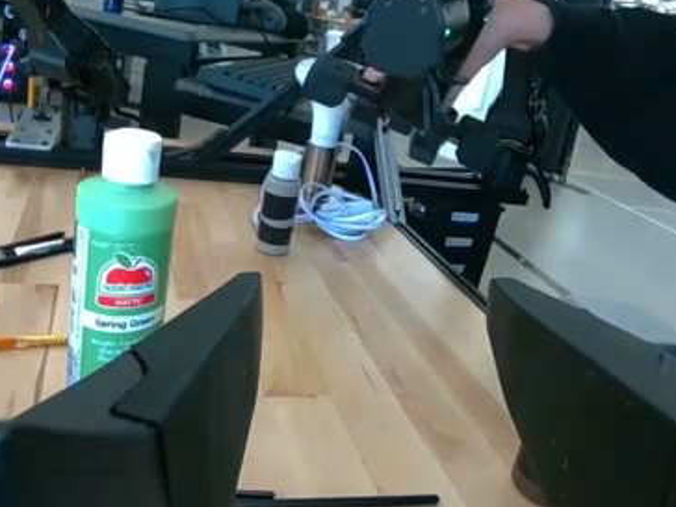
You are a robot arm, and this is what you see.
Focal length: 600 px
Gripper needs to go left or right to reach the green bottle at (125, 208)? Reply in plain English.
To bring the tool in line with the green bottle at (125, 208), nudge it left.

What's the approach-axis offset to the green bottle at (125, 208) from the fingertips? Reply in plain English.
The axial distance from the jaws to the green bottle at (125, 208) is 18 cm.

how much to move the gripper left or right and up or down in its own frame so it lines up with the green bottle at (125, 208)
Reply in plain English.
Aligning the claw with the green bottle at (125, 208) in the end effector's frame takes 11 cm left and 5 cm down.

